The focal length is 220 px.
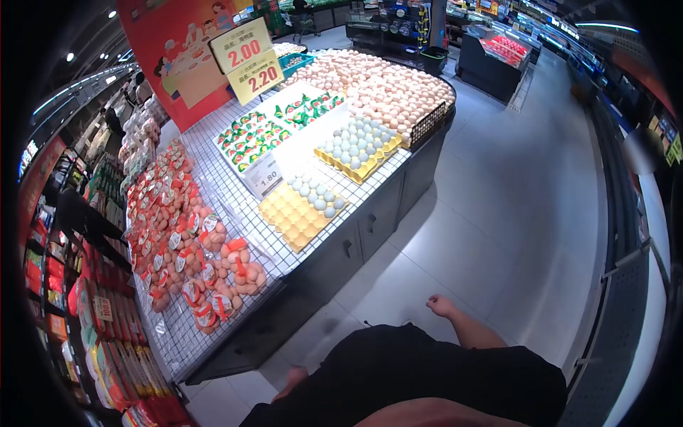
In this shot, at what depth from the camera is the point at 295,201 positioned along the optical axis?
0.861 metres

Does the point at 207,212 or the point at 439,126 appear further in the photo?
the point at 439,126

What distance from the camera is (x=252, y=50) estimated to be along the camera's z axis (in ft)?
2.632

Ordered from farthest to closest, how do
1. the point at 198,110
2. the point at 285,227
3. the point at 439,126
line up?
the point at 198,110, the point at 439,126, the point at 285,227

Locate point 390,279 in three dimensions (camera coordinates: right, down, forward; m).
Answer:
(0.276, 0.492, 1.606)

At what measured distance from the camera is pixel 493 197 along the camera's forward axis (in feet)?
6.135

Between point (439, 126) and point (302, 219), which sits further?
point (439, 126)

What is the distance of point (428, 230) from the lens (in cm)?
179.1

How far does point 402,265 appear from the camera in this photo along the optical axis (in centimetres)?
164.8

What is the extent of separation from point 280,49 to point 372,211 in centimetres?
238.0

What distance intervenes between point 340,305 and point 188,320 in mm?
1082

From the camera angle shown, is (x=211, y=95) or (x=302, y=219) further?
(x=211, y=95)

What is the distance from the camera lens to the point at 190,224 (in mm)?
817

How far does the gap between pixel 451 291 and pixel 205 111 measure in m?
2.640

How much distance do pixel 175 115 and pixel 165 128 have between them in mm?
774

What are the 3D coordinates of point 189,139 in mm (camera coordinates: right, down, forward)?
(-1360, -627, 1342)

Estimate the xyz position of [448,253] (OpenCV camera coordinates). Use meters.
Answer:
(0.798, 0.325, 1.713)

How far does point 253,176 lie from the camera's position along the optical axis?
31.00 inches

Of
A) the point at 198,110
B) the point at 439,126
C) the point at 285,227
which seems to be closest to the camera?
the point at 285,227

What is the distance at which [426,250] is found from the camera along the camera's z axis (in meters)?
1.720

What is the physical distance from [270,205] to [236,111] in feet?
3.740

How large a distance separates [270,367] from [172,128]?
255.1 cm

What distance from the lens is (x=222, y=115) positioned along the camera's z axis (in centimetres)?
143.4
